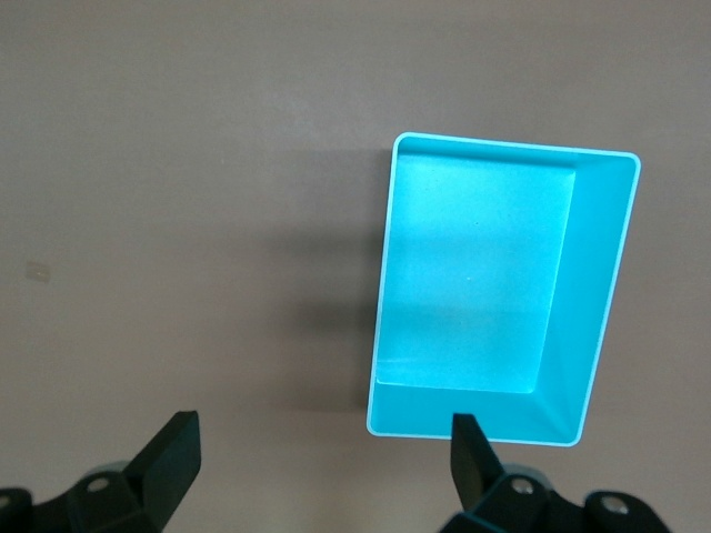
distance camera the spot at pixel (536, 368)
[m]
It's 0.560 m away.
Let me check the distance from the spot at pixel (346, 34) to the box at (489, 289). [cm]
It's about 34.4 cm.
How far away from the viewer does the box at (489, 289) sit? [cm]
Looks like 53.9 cm.
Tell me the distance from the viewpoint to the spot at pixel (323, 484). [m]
Looks like 0.596 m.
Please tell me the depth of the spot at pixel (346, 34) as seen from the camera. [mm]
Around 479 mm.
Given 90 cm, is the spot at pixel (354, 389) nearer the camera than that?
yes
